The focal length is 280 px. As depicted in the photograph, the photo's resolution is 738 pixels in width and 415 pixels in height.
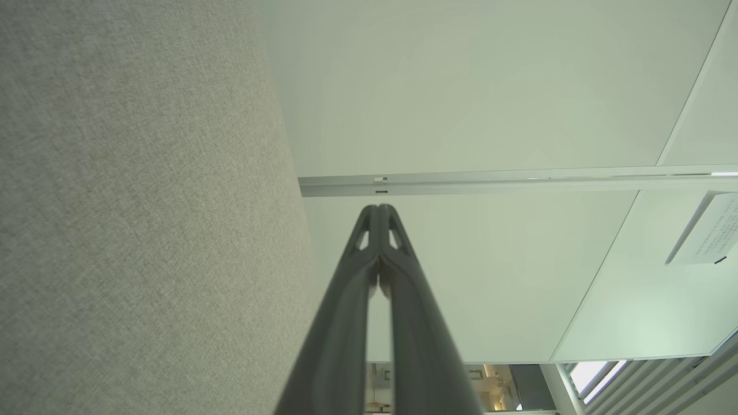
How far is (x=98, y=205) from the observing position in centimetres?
13.8

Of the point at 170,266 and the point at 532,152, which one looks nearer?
the point at 170,266

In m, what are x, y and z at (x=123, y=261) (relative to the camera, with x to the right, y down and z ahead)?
(-0.137, 0.037, 0.150)

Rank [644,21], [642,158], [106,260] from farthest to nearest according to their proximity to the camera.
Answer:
1. [642,158]
2. [644,21]
3. [106,260]

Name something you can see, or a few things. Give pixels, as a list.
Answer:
- printed notice [707,228]
- bright window [591,375]

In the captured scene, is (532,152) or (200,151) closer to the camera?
(200,151)

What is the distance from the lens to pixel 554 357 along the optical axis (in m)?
1.210

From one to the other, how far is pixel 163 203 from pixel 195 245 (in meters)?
0.042

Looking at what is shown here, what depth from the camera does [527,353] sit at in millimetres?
1189

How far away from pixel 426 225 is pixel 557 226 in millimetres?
413

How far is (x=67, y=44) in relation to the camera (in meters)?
0.123

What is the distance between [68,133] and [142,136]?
0.041 m

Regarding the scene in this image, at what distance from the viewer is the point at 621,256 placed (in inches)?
37.17

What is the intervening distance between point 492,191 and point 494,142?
152 millimetres

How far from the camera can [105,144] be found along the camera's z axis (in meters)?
0.142

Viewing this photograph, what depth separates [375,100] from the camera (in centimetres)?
68.0

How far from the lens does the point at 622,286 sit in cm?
101.6

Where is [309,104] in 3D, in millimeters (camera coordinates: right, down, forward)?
(-148, -226, 687)
